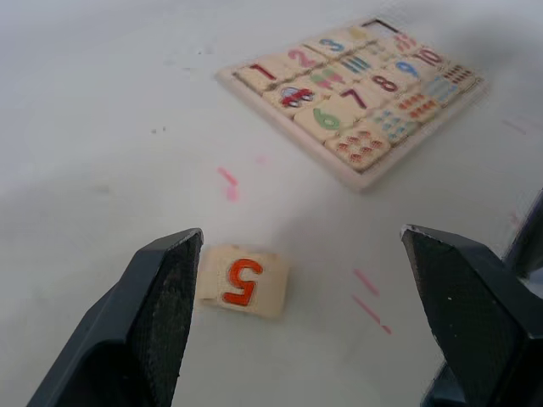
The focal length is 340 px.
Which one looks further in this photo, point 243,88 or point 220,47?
point 220,47

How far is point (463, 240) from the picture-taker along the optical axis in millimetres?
81

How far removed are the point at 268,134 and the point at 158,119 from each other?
66 millimetres

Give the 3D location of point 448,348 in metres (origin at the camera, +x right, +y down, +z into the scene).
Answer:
(0.042, 0.034, 0.078)

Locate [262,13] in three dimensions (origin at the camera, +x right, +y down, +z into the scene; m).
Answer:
(-0.008, -0.167, 0.292)

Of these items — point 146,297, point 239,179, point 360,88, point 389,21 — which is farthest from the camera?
point 389,21

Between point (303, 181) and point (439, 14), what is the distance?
30.5 cm

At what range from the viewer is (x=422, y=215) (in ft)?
0.616

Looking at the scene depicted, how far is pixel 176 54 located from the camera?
23.6 centimetres

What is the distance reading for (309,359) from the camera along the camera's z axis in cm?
13.4

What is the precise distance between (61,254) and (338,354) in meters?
0.124

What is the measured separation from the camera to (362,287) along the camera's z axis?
0.156m

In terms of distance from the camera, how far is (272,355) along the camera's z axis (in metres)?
0.132

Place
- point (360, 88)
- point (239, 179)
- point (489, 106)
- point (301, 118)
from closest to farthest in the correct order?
point (239, 179), point (301, 118), point (360, 88), point (489, 106)

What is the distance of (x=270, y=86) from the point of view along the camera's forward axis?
0.224 metres

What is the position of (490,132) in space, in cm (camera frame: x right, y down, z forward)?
(16.3, -5.2, 24.6)

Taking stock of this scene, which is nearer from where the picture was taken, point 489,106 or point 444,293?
point 444,293

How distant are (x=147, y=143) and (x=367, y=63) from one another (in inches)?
7.24

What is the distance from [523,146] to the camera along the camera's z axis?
0.243m

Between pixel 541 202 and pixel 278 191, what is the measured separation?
0.171 metres

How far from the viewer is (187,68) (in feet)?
0.753

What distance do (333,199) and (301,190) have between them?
18 mm

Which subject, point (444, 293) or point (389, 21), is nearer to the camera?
point (444, 293)
